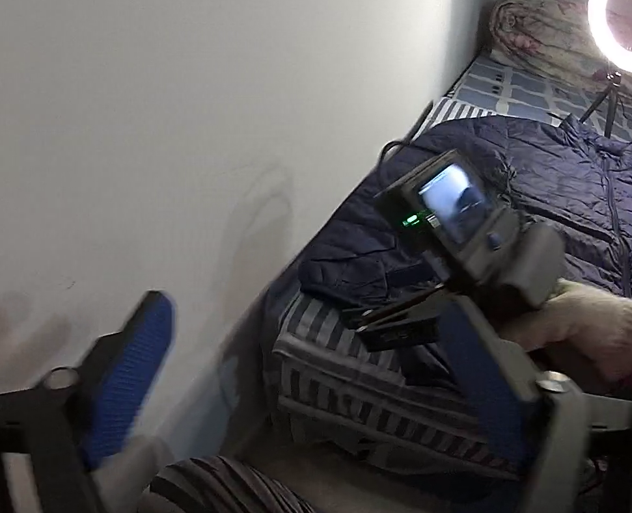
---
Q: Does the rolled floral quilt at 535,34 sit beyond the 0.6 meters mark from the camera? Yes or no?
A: Yes.
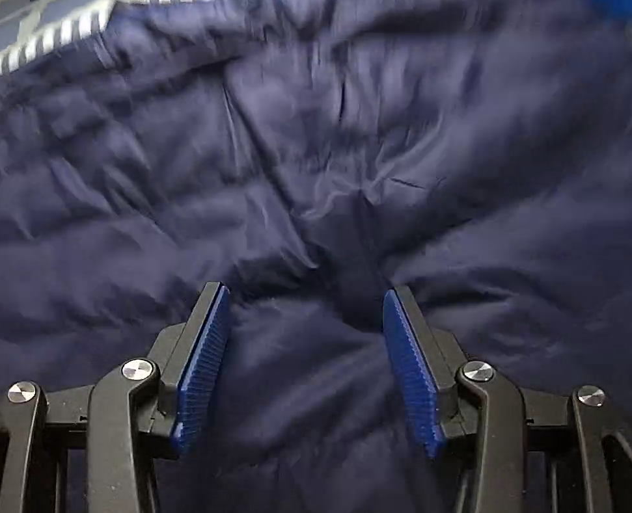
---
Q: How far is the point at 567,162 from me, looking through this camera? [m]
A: About 0.163 meters.
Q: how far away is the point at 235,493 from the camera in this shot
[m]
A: About 0.115 meters.
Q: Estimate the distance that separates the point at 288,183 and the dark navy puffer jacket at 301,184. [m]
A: About 0.006 meters.
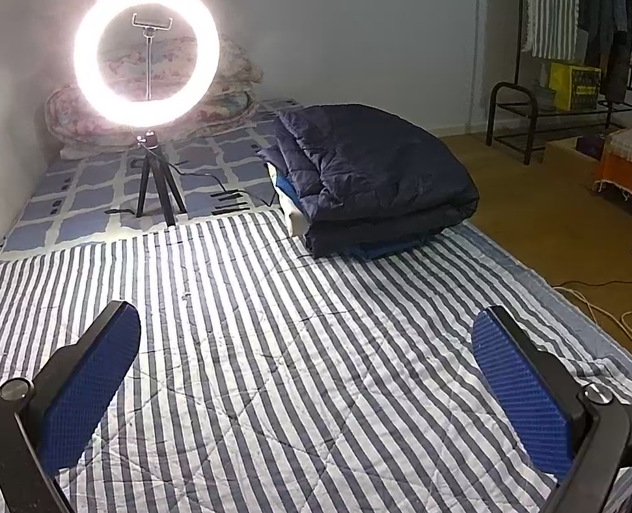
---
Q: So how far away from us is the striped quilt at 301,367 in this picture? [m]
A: About 0.455 meters.
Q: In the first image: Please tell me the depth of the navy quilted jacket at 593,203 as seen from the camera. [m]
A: About 0.551 meters.
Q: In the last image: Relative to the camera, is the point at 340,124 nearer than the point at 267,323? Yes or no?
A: No.
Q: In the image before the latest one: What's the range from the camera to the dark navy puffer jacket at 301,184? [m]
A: About 0.162 meters.
